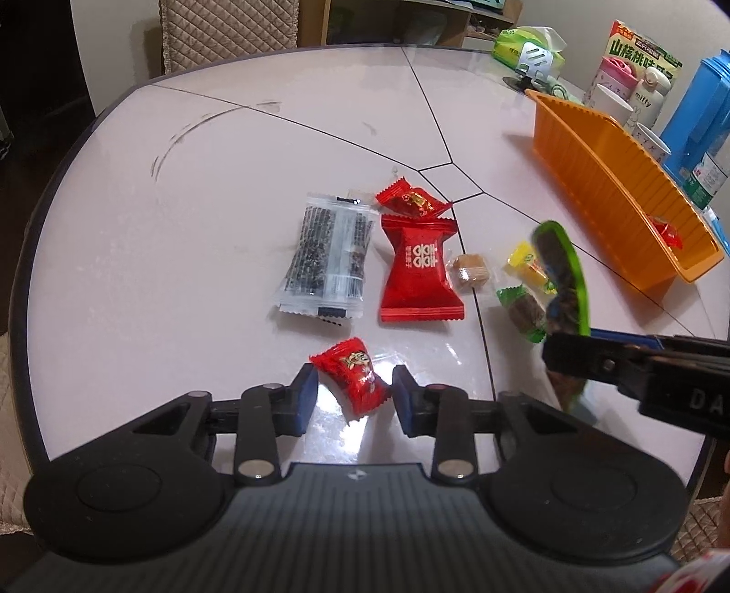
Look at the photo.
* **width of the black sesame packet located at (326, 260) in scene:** 4.1 cm
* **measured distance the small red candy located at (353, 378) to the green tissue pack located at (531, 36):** 78.5 cm
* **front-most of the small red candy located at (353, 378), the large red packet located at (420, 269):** the small red candy
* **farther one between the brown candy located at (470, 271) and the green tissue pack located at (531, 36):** the green tissue pack
